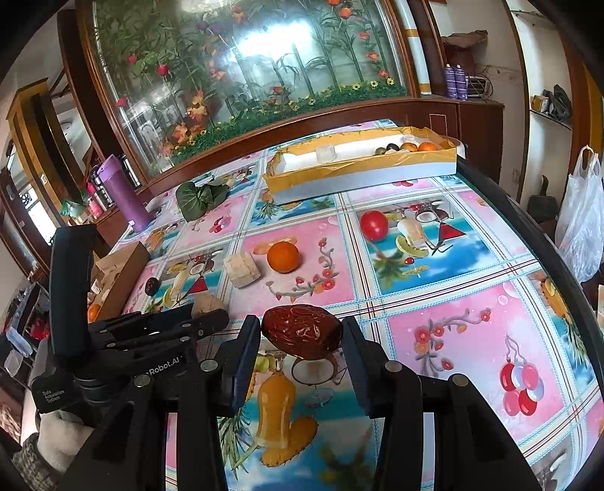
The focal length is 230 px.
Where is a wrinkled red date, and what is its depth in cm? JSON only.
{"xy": [305, 331], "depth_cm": 10.5}
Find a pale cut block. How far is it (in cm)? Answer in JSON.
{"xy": [240, 266], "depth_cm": 22.3}
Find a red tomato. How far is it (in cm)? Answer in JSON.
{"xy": [374, 222], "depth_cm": 21.6}
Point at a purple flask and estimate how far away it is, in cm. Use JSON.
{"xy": [110, 173], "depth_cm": 40.4}
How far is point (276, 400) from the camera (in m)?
0.143
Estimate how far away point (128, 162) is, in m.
1.229
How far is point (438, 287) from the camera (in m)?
0.167
